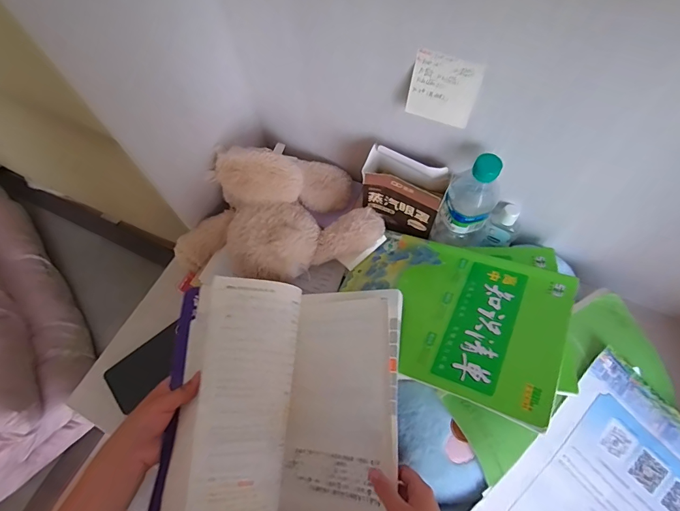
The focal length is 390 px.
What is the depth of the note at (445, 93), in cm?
43.7
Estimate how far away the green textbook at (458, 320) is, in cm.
51.1
